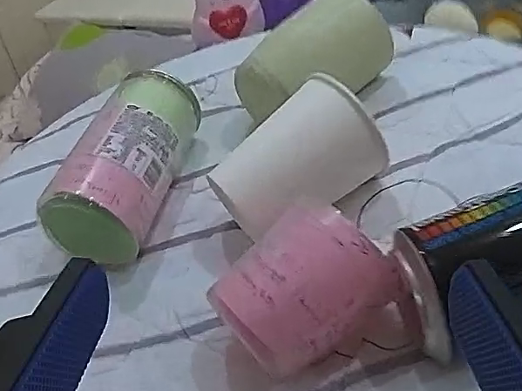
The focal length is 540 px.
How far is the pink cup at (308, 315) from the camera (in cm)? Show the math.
True span ≈ 7.2 cm
Opposite edges: (255, 360), (386, 251)
Span in the image = √((386 − 255)² + (360 − 251)²) = 170 px
Distance from the camera = focal length × true span / span in the image = 540 × 7.2 / 170 = 22.9 cm
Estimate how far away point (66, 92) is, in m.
1.250
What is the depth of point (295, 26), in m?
0.384
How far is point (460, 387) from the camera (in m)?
0.207
